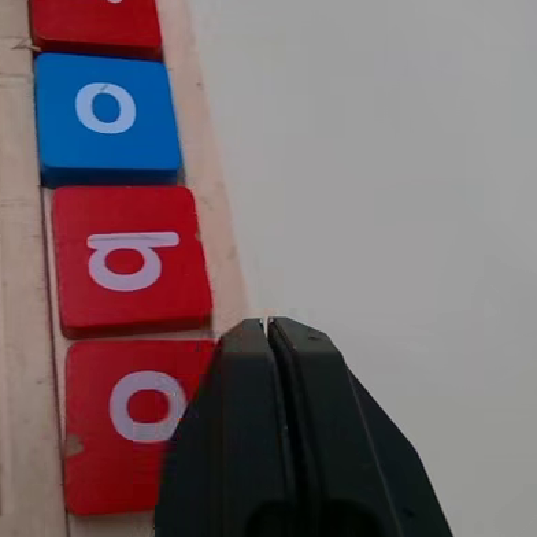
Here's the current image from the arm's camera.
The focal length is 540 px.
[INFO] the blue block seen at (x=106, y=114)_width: 1.3 in
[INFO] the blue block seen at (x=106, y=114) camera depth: 5.1 in
